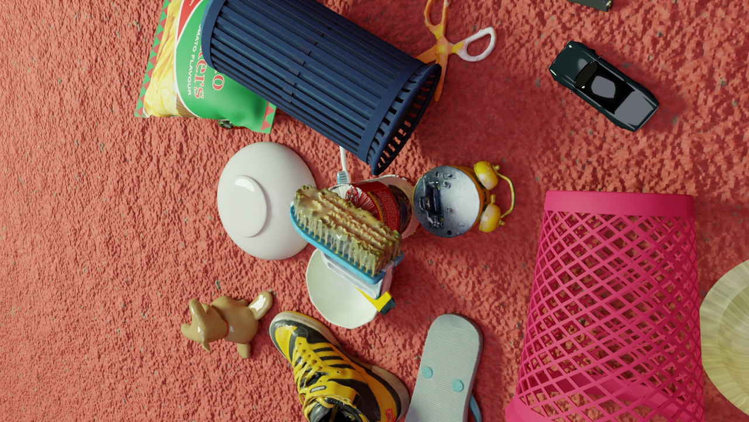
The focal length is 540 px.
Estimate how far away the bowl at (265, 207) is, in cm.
77.4
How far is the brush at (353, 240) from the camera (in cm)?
57.7
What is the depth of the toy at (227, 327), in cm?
82.7
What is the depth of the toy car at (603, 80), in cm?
54.0
